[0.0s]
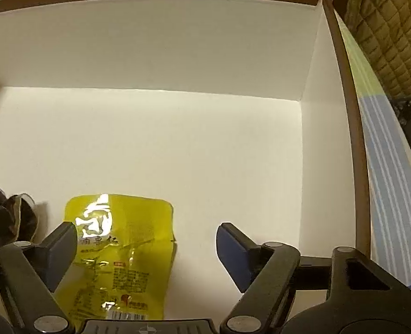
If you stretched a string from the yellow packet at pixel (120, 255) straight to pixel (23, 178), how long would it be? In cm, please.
Around 12.6 cm, point to point.
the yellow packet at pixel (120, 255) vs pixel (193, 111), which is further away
Pixel (193, 111).
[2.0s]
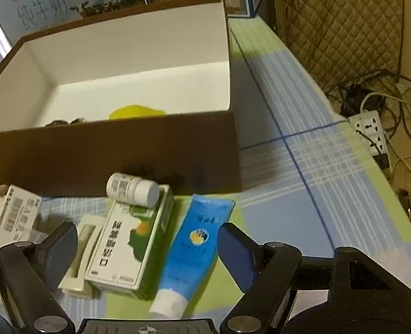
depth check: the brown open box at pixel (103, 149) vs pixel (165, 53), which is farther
Farther: pixel (165, 53)
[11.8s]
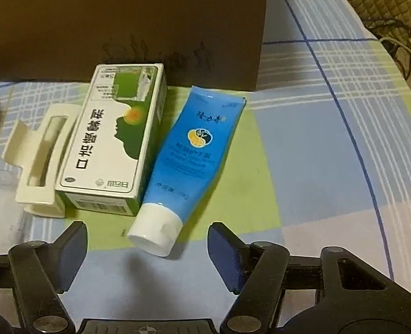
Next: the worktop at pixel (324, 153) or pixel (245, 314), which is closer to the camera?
Pixel (245, 314), it seems.
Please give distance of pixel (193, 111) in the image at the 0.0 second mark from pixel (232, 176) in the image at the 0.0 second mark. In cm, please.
Just about 6.8 cm.
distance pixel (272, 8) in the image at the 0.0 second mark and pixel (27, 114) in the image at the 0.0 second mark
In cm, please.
I'd say 24.9 cm.
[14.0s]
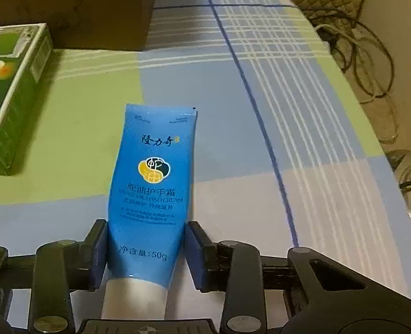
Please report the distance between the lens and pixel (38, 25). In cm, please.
I'd say 20.3 cm.
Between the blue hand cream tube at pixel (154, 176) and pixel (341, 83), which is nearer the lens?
The blue hand cream tube at pixel (154, 176) is the nearer one.
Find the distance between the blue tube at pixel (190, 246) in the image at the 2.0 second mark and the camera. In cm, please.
That's 30.6 cm.
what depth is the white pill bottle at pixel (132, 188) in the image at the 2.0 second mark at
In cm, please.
30.3 cm or so.
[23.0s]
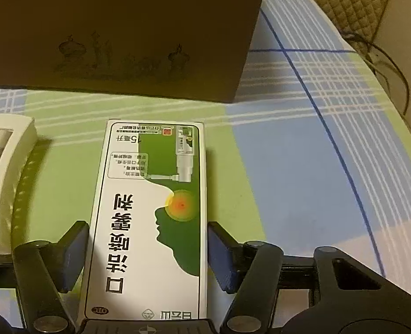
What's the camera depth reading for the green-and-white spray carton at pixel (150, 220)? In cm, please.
Approximately 13.2 cm.
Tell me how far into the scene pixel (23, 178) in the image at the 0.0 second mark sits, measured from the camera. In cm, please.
Looks like 26.0 cm.
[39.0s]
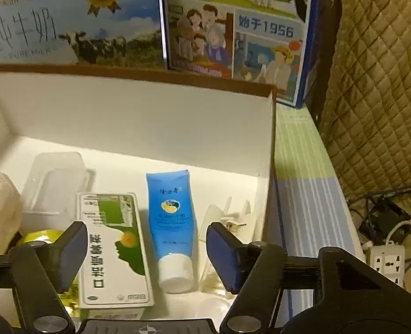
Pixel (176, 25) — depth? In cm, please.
Somewhere near 45.1 cm.
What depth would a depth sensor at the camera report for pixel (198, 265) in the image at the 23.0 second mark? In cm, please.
Estimated at 12.4 cm.
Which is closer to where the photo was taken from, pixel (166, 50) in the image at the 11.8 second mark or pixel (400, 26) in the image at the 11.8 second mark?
It's pixel (166, 50) in the image at the 11.8 second mark.
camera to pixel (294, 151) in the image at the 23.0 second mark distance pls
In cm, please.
That's 22.3 cm.
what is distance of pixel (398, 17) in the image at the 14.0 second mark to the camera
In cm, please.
64.4 cm from the camera.
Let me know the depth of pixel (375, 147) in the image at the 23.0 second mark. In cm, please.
Maybe 23.5 cm.
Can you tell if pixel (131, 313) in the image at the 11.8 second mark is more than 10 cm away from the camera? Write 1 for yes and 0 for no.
1
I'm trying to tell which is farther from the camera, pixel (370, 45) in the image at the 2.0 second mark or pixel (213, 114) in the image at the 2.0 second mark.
I think pixel (370, 45) in the image at the 2.0 second mark.
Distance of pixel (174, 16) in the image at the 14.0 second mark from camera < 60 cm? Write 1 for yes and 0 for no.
1
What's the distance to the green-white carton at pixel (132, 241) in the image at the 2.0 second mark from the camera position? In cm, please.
Maybe 29.4 cm.
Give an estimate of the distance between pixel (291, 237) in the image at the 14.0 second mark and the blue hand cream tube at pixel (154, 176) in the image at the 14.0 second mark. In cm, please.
Straight line: 8.5 cm.
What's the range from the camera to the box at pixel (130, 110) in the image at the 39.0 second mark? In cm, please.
32.5 cm from the camera.
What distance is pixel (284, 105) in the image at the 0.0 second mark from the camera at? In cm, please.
Estimated at 27.9 cm.
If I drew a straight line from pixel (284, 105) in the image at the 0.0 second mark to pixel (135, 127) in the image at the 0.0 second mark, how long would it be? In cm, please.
That's roughly 13.1 cm.
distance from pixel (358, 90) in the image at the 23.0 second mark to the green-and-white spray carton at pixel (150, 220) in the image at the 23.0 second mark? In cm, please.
That's roughly 22.7 cm.
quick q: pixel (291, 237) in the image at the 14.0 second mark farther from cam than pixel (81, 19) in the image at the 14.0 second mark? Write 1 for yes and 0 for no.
0
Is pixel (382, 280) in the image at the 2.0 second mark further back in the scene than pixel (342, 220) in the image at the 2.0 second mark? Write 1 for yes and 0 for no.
0
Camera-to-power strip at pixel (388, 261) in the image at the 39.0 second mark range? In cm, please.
52.3 cm from the camera.
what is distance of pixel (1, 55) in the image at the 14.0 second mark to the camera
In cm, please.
18.5 cm.
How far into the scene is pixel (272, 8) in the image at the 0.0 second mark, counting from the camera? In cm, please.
The camera is 19.9 cm from pixel (272, 8) in the image at the 0.0 second mark.
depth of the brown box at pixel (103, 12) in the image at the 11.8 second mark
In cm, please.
20.5 cm.
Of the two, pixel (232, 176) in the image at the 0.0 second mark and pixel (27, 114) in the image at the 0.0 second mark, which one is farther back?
It would be pixel (27, 114) in the image at the 0.0 second mark.
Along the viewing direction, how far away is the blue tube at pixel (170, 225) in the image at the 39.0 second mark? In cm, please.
Maybe 29.7 cm.
